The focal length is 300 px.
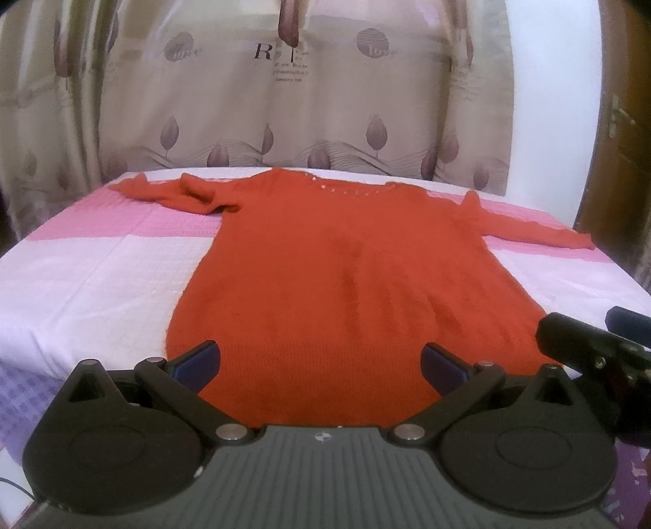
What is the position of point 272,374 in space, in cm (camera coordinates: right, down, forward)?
(-3.1, 6.4, 17.7)

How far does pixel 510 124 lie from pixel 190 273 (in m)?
0.85

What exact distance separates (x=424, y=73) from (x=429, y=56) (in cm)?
4.8

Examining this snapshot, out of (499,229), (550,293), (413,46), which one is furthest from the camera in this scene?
(413,46)

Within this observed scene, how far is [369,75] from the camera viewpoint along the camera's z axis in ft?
1.95

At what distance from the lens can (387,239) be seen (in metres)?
0.38

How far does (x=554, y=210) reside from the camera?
2.639ft

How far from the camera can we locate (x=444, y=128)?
0.65m

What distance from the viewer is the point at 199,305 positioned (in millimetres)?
217

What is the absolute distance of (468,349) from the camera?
8.40 inches

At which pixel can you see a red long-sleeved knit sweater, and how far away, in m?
(345, 276), 0.287 m

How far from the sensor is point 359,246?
0.35m

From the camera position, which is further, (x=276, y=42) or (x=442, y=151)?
(x=442, y=151)

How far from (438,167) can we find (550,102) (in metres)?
0.47

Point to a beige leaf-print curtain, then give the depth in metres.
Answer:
(285, 101), 0.612 metres

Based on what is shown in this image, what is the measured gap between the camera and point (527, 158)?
2.330ft

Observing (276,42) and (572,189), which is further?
(572,189)

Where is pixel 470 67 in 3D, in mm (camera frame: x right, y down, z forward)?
(358, -493, 547)

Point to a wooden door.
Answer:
[622, 142]

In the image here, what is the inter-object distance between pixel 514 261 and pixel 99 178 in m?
0.94
